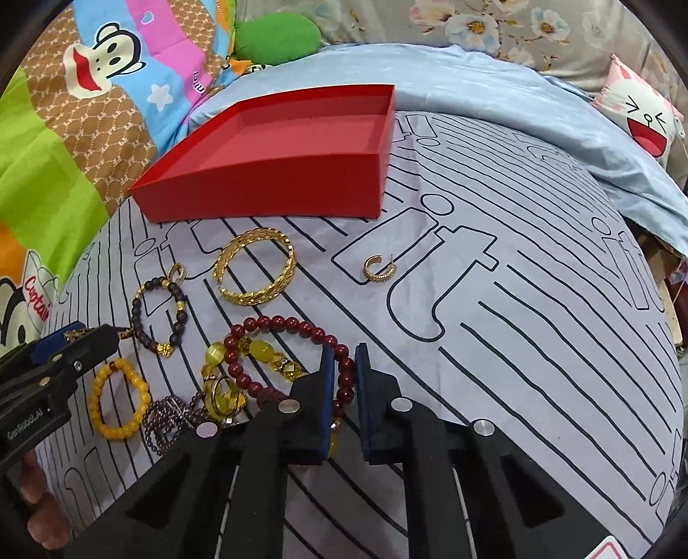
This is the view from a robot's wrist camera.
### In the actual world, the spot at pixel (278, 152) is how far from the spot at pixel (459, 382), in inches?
Approximately 11.3 in

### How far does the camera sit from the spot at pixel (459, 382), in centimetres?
Approximately 11.4 cm

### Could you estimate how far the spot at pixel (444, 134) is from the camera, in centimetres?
Approximately 26.4 cm

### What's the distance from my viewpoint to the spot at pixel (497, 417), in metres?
Approximately 0.101 m

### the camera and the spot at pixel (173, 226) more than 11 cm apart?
Yes

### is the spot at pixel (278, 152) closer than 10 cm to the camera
No

